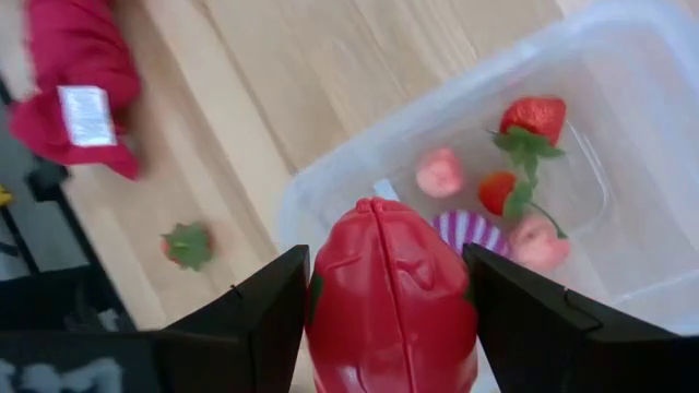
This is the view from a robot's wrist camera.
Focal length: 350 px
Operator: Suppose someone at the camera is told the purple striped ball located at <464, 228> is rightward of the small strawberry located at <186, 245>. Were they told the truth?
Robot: yes
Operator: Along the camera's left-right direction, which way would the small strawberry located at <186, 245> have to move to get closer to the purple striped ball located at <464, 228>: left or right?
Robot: right
